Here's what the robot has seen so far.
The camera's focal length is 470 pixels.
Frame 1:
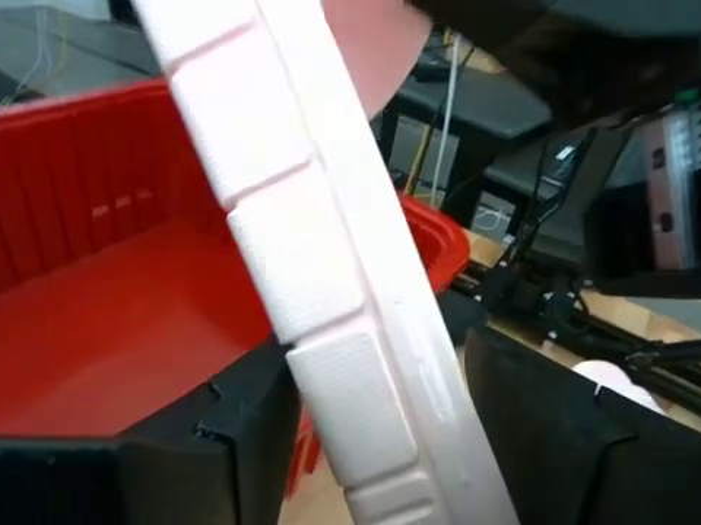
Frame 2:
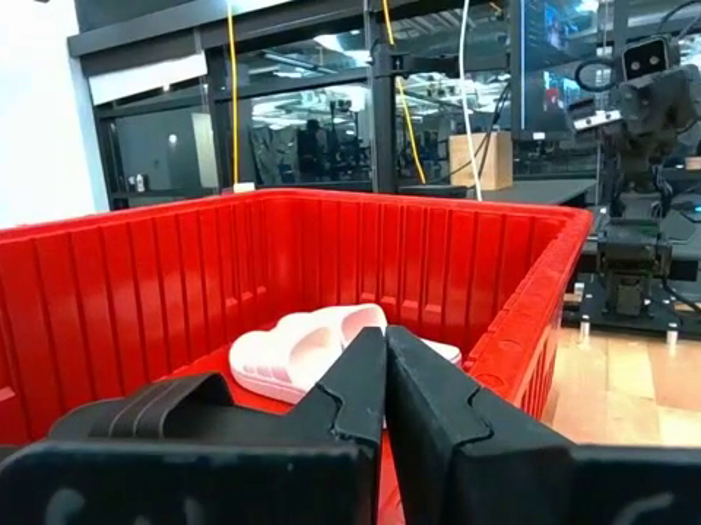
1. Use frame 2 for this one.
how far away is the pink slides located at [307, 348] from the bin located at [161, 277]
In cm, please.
19
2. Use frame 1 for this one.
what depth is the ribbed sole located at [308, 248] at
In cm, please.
8
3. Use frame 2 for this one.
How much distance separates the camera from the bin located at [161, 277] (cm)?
54
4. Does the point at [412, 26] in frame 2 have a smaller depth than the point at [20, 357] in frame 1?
No.
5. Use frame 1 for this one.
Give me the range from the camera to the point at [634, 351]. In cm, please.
61
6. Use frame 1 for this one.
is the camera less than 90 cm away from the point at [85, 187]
Yes.
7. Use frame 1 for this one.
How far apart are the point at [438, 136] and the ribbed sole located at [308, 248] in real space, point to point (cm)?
96
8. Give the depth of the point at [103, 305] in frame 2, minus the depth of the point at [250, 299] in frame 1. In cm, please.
-13
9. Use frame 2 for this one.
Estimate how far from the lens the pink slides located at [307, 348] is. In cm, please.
53
